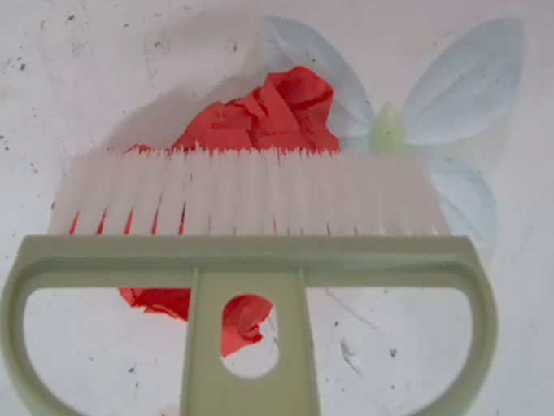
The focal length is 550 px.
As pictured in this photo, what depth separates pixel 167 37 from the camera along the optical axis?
216mm

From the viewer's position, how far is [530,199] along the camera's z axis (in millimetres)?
212

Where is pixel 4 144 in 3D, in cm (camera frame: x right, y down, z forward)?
(-11.0, -2.4, 21.2)

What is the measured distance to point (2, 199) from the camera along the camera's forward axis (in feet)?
0.693

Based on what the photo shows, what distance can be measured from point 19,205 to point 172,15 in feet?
0.305

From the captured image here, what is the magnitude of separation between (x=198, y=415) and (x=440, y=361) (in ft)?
0.456

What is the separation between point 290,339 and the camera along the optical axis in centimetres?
10.1

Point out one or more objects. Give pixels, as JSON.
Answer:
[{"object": "brush", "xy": [246, 207]}]

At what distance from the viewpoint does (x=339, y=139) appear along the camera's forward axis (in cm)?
21.3

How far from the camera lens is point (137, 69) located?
0.215 meters

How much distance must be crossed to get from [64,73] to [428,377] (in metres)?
0.178

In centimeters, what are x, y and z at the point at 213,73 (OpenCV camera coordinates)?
(-2.6, -5.0, 21.5)

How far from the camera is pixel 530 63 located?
216 mm

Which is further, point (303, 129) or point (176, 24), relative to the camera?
point (176, 24)

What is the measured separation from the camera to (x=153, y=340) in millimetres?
208

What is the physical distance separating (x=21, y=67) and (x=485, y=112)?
18.5 centimetres
